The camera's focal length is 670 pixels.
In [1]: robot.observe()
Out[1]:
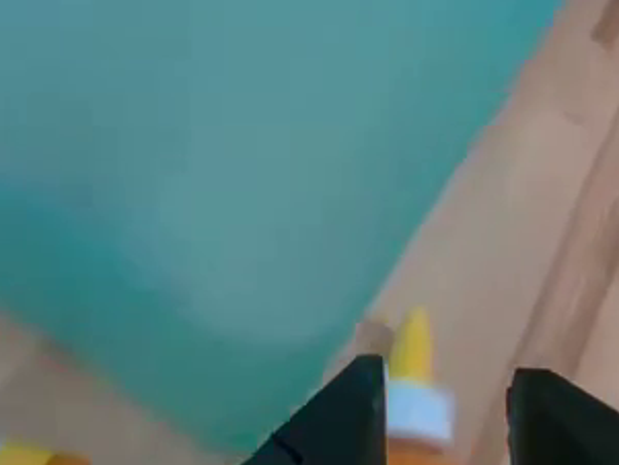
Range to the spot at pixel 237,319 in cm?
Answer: 19.4 centimeters
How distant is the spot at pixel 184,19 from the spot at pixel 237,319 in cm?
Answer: 9.8 centimeters
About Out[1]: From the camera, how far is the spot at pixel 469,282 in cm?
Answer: 22.9 centimeters
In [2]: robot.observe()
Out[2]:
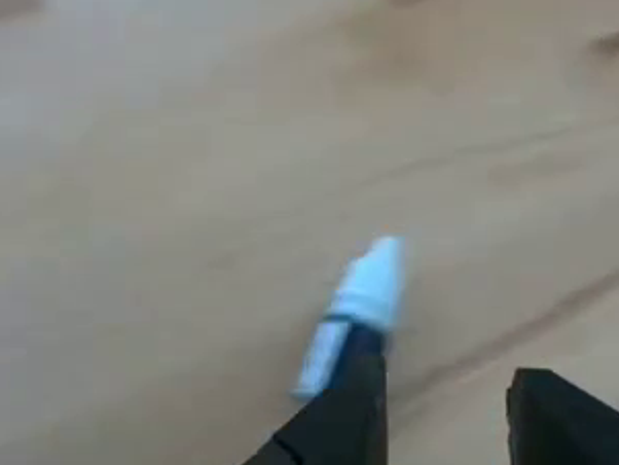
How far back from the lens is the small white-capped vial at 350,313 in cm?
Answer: 17.3 centimeters
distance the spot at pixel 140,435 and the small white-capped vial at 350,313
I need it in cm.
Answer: 6.3 centimeters
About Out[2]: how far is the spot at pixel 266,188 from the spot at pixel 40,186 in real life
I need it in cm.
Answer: 6.1 centimeters
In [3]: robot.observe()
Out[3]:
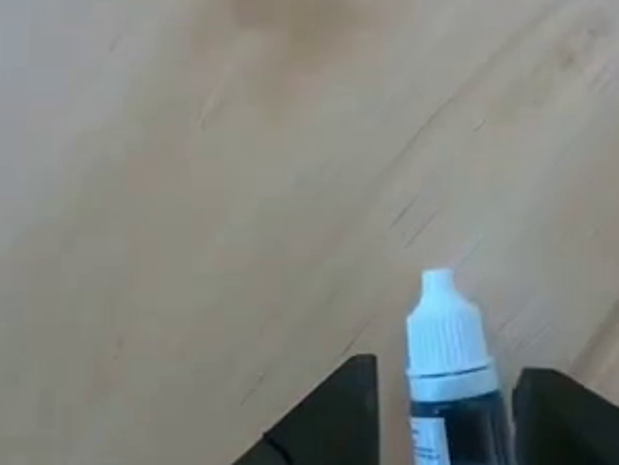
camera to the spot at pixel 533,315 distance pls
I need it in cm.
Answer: 14.0 centimeters
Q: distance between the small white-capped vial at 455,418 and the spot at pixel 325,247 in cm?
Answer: 4.5 centimeters
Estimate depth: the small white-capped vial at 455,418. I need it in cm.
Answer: 12.1 centimeters
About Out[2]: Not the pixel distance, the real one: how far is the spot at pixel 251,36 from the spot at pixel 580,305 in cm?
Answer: 12.9 centimeters
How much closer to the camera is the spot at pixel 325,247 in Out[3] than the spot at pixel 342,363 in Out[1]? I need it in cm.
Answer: 6.0 centimeters
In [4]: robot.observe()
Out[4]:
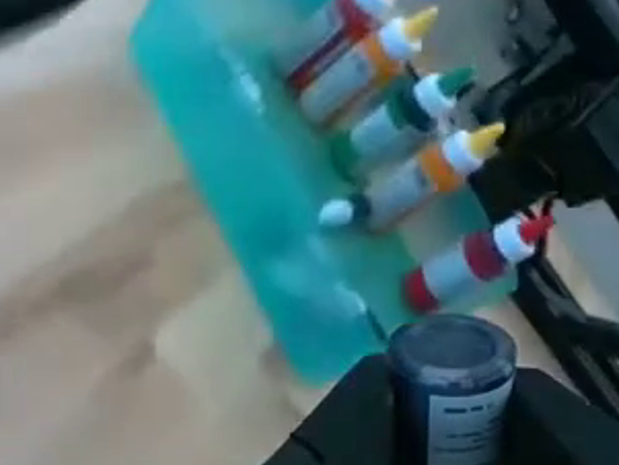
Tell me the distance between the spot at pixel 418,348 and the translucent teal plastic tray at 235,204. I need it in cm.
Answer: 28.8 centimeters
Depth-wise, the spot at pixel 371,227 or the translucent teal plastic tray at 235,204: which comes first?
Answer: The translucent teal plastic tray at 235,204
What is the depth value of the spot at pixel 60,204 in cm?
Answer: 32.7 centimeters
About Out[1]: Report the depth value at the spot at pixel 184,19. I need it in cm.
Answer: 22.1 centimeters
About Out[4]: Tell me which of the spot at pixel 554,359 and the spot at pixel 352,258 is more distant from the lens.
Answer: The spot at pixel 554,359
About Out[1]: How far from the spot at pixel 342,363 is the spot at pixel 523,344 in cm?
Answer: 6.7 centimeters
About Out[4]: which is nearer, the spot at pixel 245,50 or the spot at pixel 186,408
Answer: The spot at pixel 186,408
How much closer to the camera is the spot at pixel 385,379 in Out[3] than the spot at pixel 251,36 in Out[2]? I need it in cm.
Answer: 6.9 centimeters
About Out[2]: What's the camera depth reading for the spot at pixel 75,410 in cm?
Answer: 17.8 centimeters
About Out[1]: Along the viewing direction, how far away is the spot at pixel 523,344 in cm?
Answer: 22.3 centimeters
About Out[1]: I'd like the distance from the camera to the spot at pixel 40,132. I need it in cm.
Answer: 19.5 centimeters
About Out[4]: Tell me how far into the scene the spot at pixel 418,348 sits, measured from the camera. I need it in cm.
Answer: 9.7 centimeters
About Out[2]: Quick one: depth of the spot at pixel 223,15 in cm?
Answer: 21.0 centimeters
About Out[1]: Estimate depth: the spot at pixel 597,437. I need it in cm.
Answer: 7.3 centimeters
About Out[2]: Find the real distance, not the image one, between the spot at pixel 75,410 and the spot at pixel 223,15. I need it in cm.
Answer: 12.1 centimeters
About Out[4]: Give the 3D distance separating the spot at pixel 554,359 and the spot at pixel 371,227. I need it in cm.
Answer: 23.9 centimeters
